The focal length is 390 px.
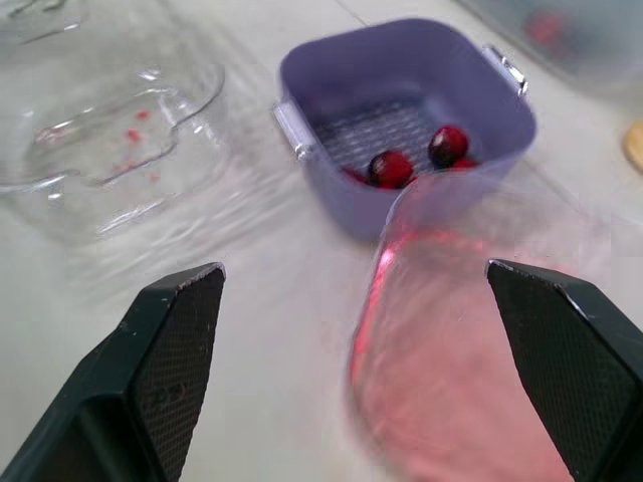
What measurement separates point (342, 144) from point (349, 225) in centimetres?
8.2

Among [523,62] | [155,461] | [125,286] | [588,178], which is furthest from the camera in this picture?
[523,62]

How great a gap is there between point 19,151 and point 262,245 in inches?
8.16

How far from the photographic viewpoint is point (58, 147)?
0.299 meters

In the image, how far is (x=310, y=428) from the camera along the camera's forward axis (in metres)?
0.208

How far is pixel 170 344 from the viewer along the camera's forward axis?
0.218 feet

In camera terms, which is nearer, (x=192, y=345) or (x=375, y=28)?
(x=192, y=345)

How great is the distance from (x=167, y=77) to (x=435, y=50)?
224 millimetres

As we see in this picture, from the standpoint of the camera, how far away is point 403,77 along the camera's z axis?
320 millimetres

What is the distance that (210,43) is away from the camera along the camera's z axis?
36.4 centimetres

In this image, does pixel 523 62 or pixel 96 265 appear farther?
pixel 523 62

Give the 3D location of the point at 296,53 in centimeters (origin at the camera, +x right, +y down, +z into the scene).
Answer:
(-1.9, -12.8, 26.4)

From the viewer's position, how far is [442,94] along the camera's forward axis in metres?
0.316

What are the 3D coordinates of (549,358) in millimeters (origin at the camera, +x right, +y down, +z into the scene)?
(44, 23, 76)

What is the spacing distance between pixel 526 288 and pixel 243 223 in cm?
21.5

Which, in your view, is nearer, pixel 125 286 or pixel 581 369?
pixel 581 369

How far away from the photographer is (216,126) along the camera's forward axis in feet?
1.025

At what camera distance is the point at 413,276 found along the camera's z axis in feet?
0.808

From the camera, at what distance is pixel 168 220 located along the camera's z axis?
272 mm

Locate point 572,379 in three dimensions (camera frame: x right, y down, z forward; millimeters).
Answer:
(44, 24, 69)

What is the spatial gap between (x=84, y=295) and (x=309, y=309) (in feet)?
0.463

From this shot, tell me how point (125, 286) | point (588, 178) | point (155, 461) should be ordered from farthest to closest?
point (588, 178) → point (125, 286) → point (155, 461)

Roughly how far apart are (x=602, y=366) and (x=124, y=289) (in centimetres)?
25.2
